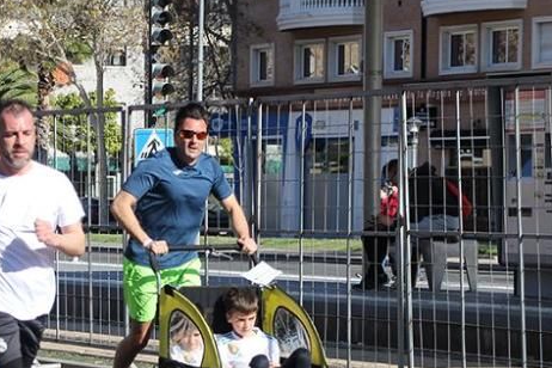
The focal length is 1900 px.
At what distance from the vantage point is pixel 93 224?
48.9 feet

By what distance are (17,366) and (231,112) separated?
5.06 m

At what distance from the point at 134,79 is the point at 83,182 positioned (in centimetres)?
6098

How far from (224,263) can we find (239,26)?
1833 inches

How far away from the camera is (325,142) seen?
41.4 ft

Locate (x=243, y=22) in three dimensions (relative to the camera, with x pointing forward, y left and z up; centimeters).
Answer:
(5933, 102, 503)

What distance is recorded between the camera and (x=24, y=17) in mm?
54494

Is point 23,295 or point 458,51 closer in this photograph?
point 23,295

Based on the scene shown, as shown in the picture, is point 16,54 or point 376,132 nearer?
point 376,132

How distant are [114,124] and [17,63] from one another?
45134mm

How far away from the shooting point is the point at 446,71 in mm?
53277

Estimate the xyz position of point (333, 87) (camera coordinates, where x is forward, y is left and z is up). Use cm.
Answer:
(5600, -170, 282)

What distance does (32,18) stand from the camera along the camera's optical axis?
5460 centimetres

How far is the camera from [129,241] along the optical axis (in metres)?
11.7

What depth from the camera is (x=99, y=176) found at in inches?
593

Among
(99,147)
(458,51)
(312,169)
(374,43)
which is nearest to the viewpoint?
(312,169)

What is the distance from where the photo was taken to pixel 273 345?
10738 mm

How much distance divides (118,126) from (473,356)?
172 inches

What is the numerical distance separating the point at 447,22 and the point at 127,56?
46.0 ft

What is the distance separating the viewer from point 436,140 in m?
11.8

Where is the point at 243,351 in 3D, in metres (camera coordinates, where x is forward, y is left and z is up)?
(10.59, 0.18, -0.94)

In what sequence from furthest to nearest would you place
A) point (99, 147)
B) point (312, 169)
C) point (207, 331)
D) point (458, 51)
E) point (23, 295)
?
point (458, 51) → point (99, 147) → point (312, 169) → point (207, 331) → point (23, 295)

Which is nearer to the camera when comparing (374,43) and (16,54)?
(374,43)
